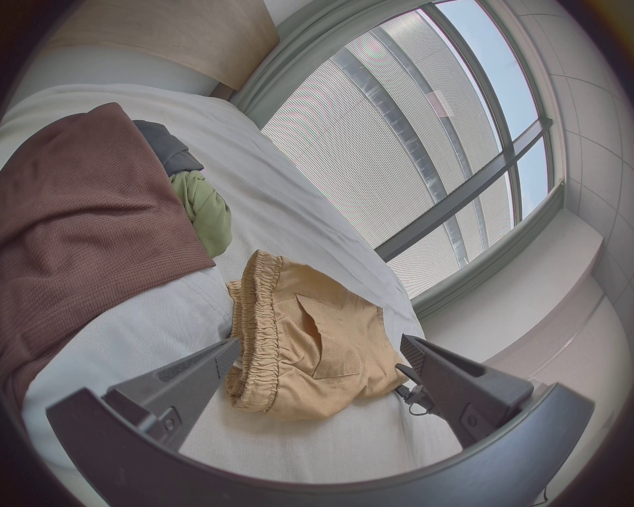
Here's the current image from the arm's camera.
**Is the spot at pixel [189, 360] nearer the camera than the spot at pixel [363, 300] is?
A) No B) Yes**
B)

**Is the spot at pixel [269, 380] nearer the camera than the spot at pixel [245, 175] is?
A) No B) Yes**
B)

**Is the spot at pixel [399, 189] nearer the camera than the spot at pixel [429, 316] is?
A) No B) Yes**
B)

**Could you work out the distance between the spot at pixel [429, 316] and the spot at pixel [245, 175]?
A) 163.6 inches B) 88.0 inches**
B)

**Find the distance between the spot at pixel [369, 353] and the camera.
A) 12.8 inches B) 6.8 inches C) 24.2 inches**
A)

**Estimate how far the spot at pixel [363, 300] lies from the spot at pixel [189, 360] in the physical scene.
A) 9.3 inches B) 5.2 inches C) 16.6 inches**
C)

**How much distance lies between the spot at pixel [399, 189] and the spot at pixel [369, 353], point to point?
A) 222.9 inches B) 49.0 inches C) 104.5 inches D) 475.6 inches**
B)

